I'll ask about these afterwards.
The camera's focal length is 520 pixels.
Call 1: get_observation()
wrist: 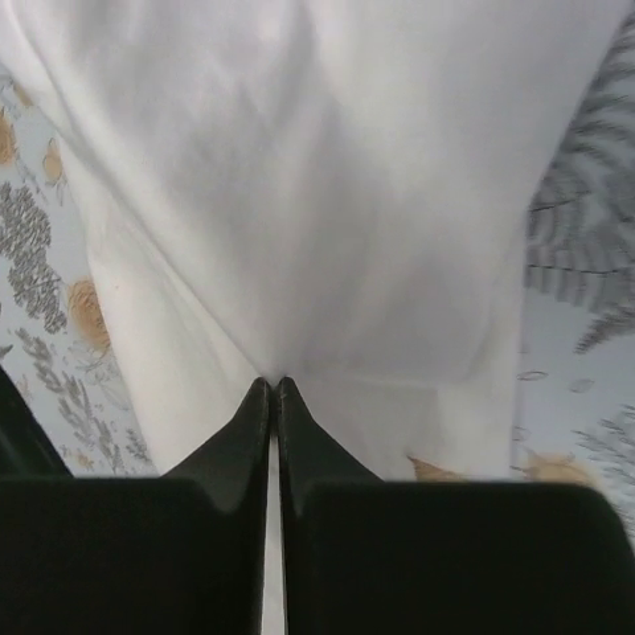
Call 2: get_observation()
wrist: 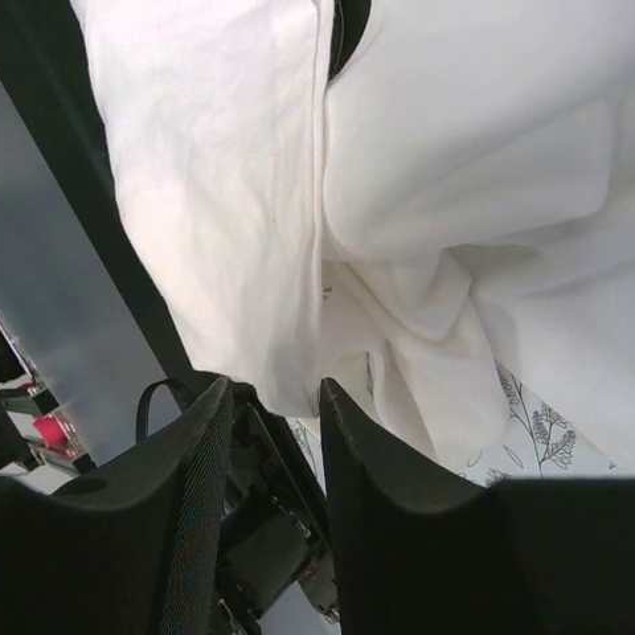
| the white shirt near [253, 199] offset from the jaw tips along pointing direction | 6 cm. |
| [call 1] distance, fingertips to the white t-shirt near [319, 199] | 6 cm. |
